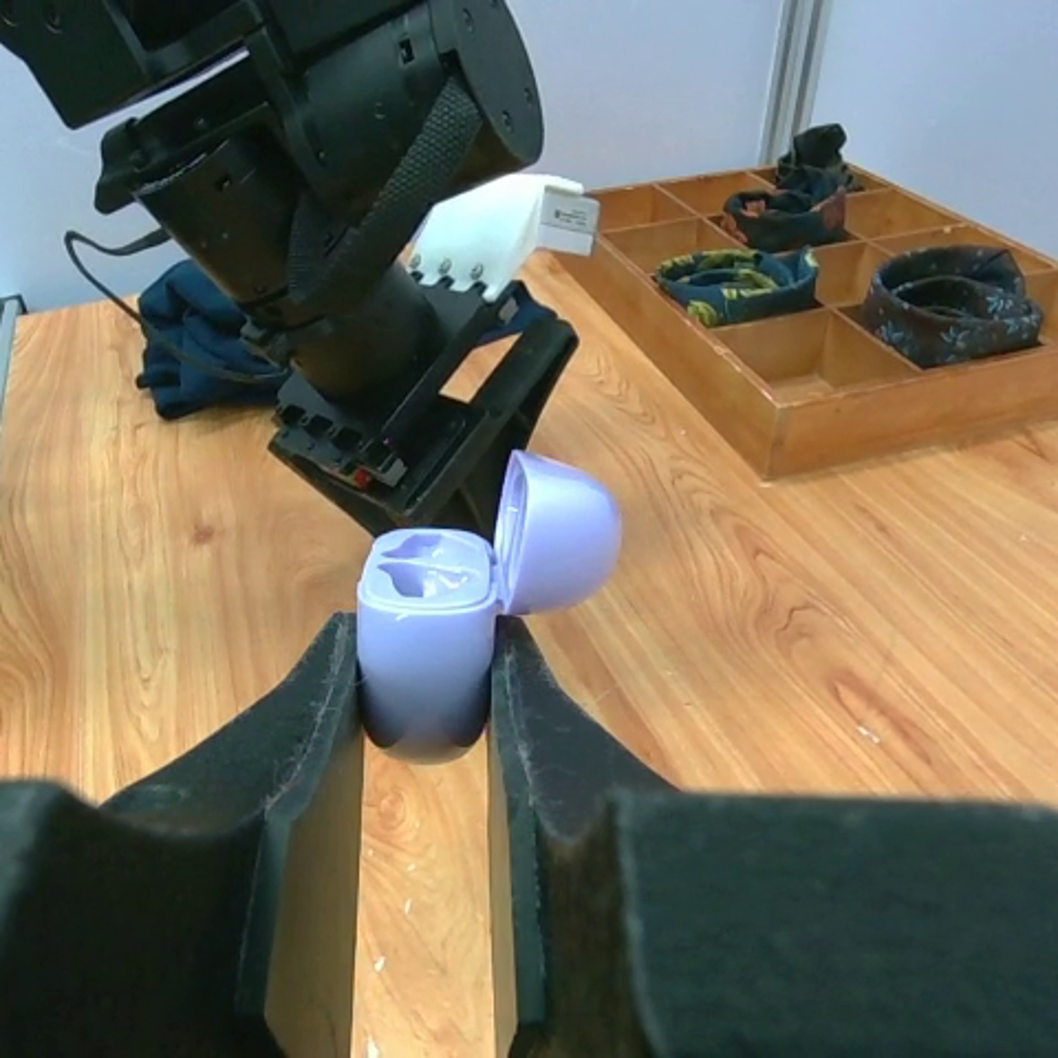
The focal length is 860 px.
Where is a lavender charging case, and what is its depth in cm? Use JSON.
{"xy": [435, 589], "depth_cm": 12.6}
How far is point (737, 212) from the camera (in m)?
0.599
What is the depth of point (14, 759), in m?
0.349
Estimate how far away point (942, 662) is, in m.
0.365
